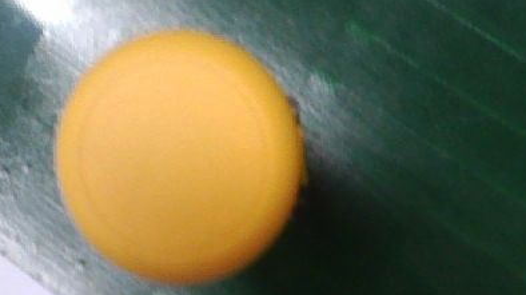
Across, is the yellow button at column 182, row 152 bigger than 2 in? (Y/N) N
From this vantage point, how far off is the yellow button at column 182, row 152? 87 mm
